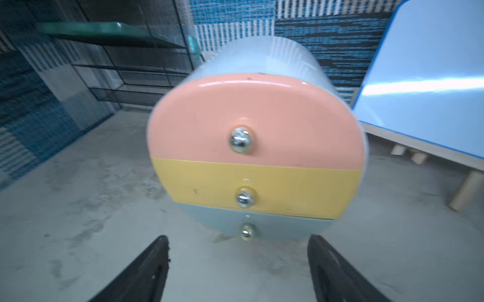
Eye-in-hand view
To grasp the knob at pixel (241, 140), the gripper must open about 1.7 centimetres.
